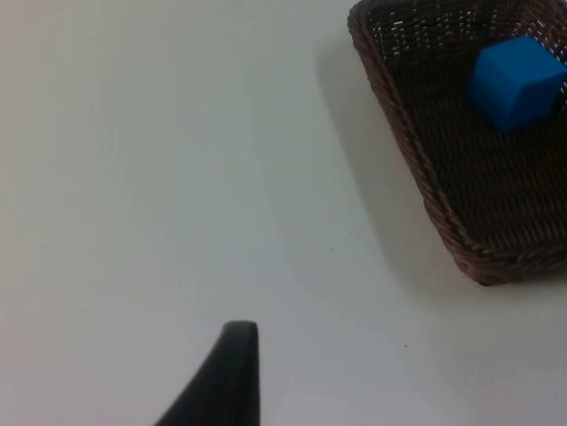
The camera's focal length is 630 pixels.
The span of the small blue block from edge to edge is 78 mm.
